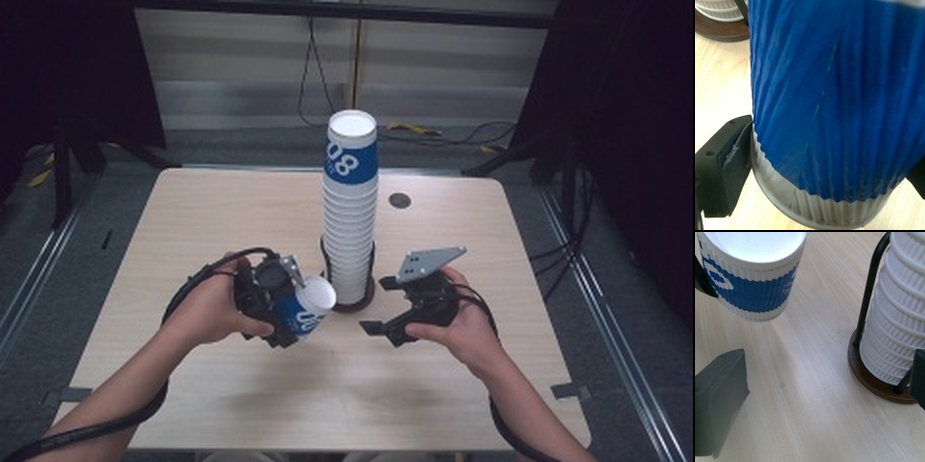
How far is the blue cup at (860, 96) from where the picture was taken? 4.9 cm
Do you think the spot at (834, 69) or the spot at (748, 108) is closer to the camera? The spot at (834, 69)
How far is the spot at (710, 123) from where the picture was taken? 18.5 cm
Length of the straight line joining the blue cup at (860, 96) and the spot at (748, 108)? 15.4 cm
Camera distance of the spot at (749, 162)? 8.3 cm
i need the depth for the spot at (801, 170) 6.4 cm
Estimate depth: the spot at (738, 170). 7.4 cm
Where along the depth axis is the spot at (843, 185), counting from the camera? 6.4 cm
